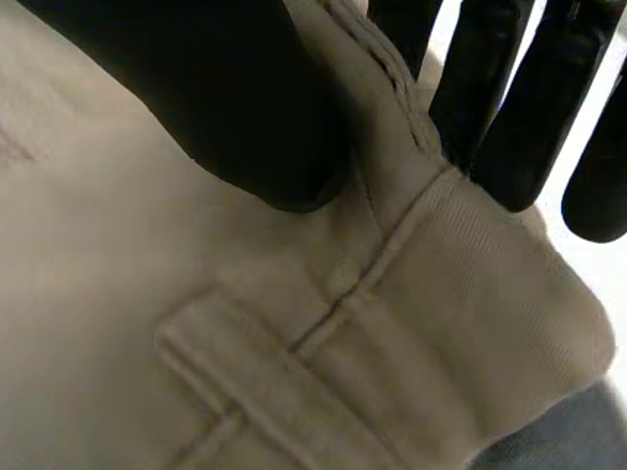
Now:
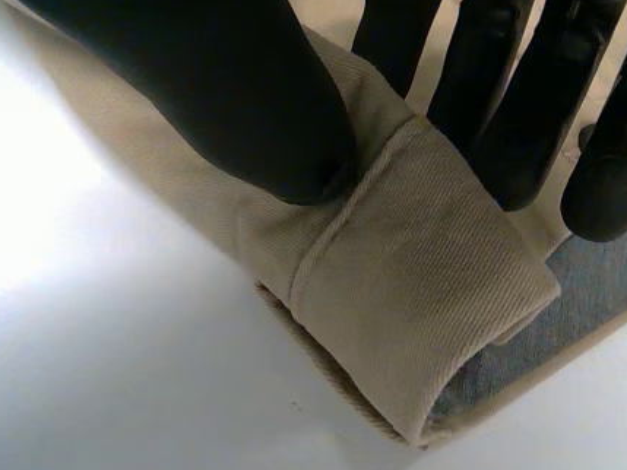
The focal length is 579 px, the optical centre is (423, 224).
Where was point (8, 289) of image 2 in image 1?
out of view
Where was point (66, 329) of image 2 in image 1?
out of view
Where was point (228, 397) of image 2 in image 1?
out of view
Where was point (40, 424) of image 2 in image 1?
out of view
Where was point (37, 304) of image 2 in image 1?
out of view
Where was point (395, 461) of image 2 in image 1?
out of view
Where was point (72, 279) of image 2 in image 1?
out of view
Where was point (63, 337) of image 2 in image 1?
out of view
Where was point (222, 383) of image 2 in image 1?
out of view
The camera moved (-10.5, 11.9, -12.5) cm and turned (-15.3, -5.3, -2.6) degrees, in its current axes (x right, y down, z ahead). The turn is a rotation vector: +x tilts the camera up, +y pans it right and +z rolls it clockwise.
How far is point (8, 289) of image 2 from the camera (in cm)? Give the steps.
In image 1: out of view, so can't triangulate
Depth ≈ 12.0 cm
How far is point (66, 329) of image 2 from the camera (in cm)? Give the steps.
In image 1: out of view, so can't triangulate
Depth ≈ 12.1 cm
